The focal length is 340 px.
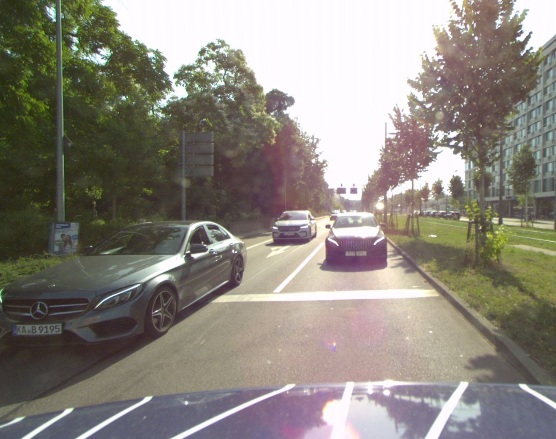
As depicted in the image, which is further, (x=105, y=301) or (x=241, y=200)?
(x=241, y=200)

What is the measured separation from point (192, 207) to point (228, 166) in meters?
9.66

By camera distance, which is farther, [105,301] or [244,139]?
[244,139]

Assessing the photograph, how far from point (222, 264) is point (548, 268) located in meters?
8.07

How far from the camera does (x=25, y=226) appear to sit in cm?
1084

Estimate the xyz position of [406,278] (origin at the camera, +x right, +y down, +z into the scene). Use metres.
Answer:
(3.14, 1.44, 7.70)

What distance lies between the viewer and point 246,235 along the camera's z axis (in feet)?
74.8

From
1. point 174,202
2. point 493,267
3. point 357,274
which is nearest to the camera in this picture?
point 493,267

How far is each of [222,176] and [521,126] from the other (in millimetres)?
64584

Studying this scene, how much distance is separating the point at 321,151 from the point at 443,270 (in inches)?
2033

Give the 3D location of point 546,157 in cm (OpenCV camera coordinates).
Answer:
(4895, -1139, 5237)

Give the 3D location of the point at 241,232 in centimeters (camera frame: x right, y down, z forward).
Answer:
(-211, 84, 2301)

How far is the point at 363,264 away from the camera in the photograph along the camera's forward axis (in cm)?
998

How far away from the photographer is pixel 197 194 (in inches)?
914

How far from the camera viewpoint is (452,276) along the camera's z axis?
7025 millimetres

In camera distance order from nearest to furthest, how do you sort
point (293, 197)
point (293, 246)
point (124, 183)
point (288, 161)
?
point (124, 183)
point (293, 246)
point (288, 161)
point (293, 197)

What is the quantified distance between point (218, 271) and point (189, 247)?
2.24 feet

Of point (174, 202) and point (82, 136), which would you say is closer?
point (82, 136)

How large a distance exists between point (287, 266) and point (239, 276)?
9.59ft

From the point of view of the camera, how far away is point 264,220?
28686mm

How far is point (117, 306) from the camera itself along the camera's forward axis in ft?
14.4

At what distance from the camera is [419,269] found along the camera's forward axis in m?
7.93

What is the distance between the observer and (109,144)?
1425 cm
